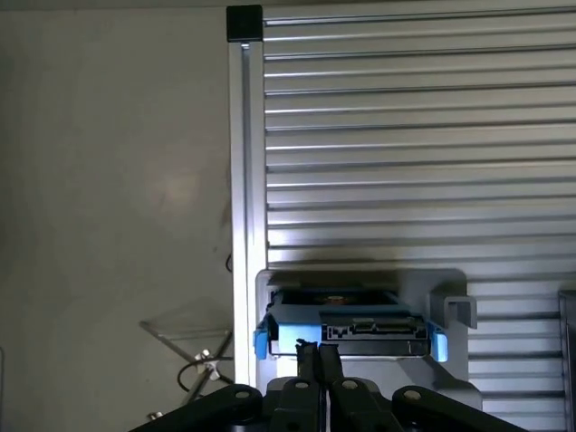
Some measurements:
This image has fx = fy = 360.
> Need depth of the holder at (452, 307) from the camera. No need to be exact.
0.35 m
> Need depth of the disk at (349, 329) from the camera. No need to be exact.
0.22 m
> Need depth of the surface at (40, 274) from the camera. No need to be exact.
1.26 m
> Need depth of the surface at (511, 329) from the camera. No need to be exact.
0.36 m
